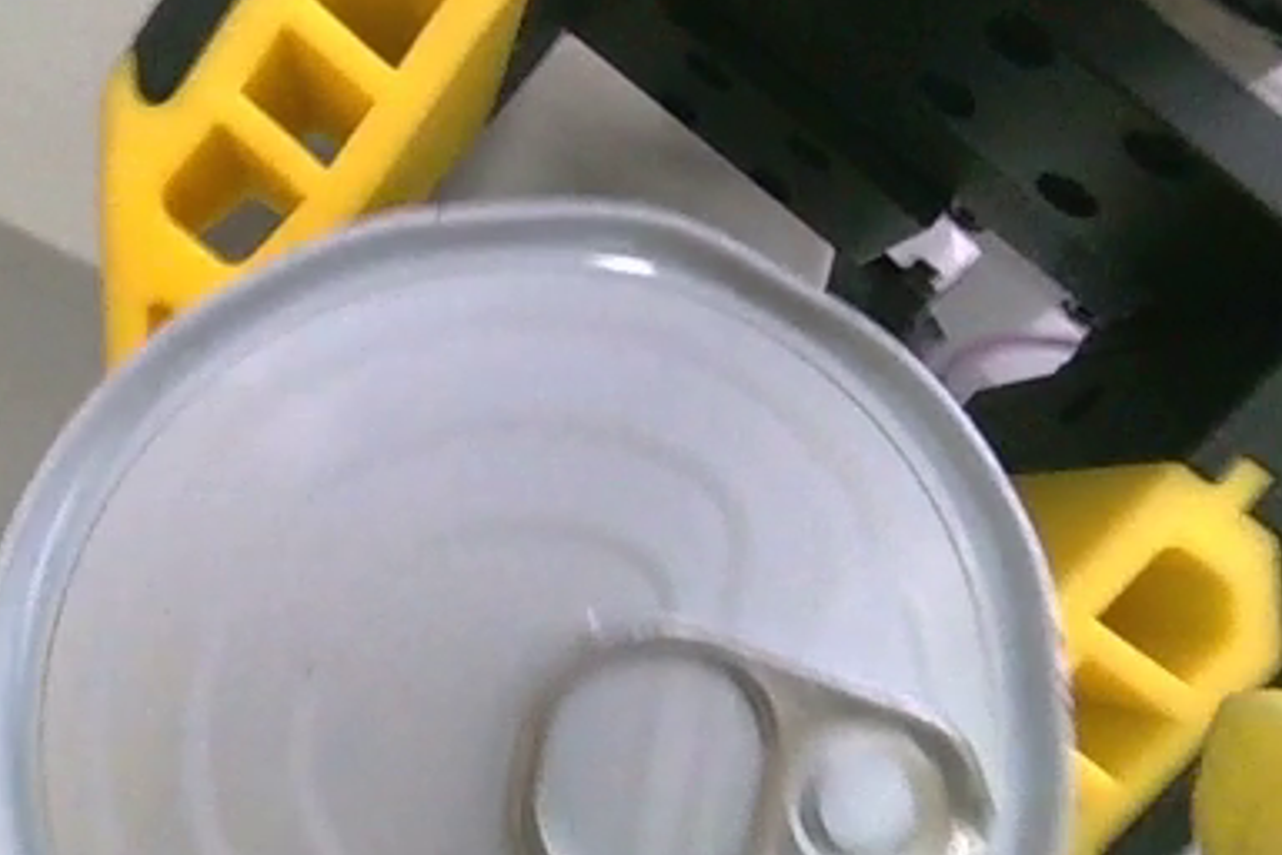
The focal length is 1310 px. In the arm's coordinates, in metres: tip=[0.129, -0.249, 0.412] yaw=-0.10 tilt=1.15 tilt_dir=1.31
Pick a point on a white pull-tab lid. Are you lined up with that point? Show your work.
White pull-tab lid: pixel (522, 662)
Spot straight below the gripper: (557, 771)
Gap right in the image ≈ -0.005 m
Gap up in the image ≈ 0.006 m
Image right, in the arm's axes = (cos(yaw), sin(yaw)) = (cos(-0.10), sin(-0.10)) = (0.995, -0.100)
Image up, in the arm's axes = (-sin(yaw), cos(yaw)) = (0.100, 0.995)
Move = gap right × image right + gap up × image up = -0.005 × (0.995, -0.100) + 0.006 × (0.100, 0.995) = (-0.004, 0.006) m
New position = tip + move = (0.129, -0.249) + (-0.004, 0.006) = (0.125, -0.243) m
Distance to move = √((-0.004)² + 0.006²) = 0.007 m
Lined up (within 0.02 m)? 0.007 < 0.02, so yes
